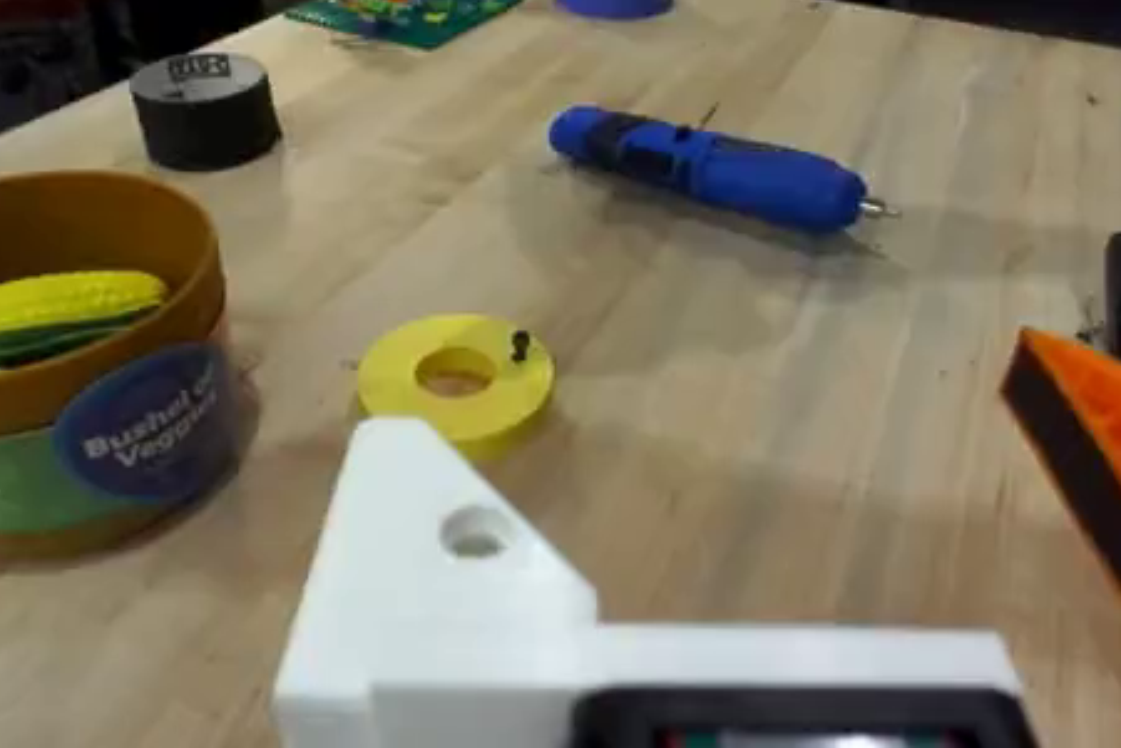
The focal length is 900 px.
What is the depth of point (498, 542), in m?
0.136
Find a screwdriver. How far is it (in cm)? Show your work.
Pixel: (776, 185)
Endpoints: (550, 128), (895, 214)
Apparent size = √((895 - 550)² + (214 - 128)²) = 356 px
Real size ≈ 22.9 cm
Depth = focal length · real size / apparent size = 900 · 22.9 / 356 = 57.9 cm
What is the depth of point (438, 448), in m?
0.148
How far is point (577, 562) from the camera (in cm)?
34.8
